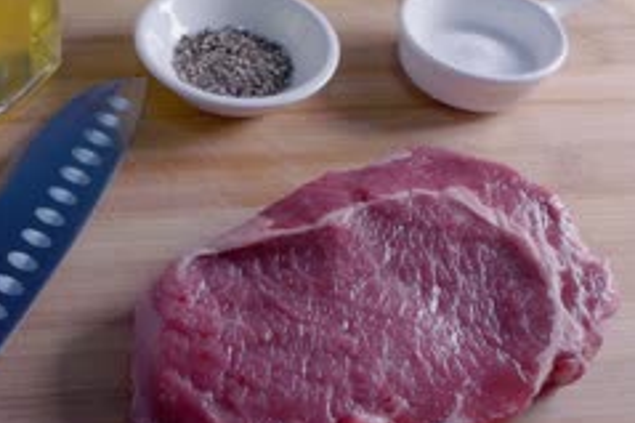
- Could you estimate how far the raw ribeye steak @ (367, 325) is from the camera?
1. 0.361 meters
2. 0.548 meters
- 2
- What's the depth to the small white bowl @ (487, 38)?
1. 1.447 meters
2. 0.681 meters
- 2
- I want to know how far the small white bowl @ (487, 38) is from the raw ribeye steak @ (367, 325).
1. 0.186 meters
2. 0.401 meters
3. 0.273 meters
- 1
